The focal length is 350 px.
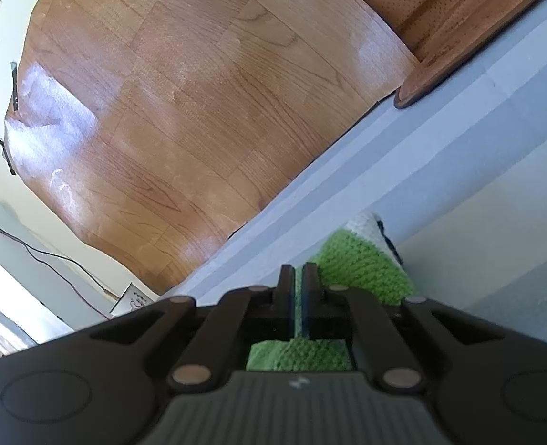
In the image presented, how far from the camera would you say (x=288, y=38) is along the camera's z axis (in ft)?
1.14

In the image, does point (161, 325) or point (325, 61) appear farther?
point (325, 61)

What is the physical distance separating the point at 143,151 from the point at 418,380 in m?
0.51

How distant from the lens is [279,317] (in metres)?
0.09

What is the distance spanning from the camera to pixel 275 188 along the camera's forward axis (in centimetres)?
47.8

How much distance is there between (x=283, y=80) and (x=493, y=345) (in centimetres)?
37.4

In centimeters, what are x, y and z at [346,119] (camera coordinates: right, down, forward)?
(8.2, -11.6, 38.6)

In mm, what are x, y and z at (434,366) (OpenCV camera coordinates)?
(32, 30, 63)

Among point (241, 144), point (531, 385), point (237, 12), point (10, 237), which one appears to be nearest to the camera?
point (531, 385)

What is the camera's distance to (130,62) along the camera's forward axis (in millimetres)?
416

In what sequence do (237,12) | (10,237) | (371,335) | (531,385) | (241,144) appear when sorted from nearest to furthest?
1. (531,385)
2. (371,335)
3. (237,12)
4. (241,144)
5. (10,237)

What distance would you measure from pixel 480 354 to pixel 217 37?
0.41 metres

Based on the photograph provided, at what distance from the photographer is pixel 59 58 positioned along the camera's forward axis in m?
0.43

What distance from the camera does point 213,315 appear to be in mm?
81

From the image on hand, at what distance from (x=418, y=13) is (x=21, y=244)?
1.09m

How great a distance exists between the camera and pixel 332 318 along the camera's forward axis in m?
0.09

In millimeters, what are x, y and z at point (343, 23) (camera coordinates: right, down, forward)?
(68, -199, 315)

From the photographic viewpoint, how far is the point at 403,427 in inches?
1.79

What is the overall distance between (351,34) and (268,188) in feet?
0.76

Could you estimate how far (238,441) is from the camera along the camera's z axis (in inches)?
1.78

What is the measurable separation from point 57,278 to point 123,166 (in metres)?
0.59

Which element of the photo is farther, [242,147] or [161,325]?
[242,147]

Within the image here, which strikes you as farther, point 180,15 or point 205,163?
point 205,163
